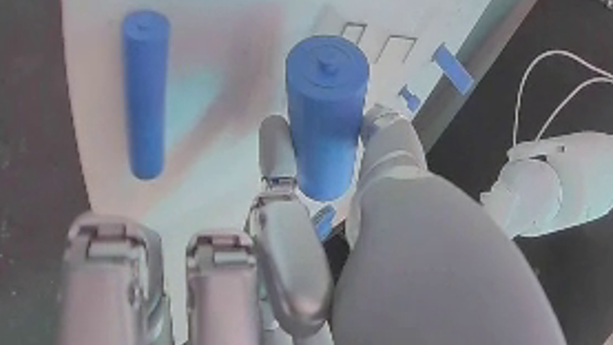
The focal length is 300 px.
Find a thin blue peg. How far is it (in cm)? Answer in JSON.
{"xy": [147, 93], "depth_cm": 7.6}
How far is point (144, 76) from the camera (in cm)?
7.2
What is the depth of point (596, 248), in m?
0.768
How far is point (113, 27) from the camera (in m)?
0.066
